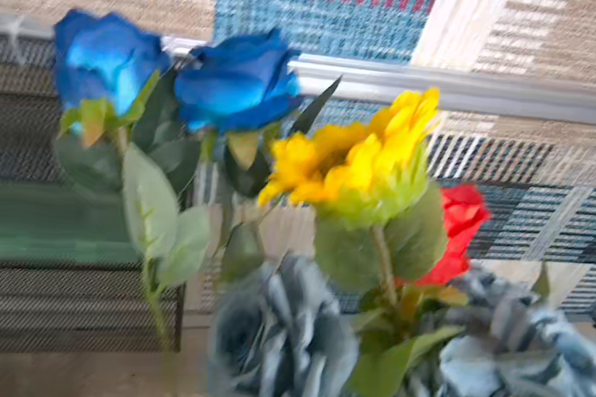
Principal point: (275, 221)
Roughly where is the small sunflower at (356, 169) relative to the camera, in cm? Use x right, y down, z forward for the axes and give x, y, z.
(3.7, -1.7, 16.3)
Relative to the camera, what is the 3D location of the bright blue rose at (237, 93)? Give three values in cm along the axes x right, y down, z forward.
(-1.0, -5.6, 20.9)
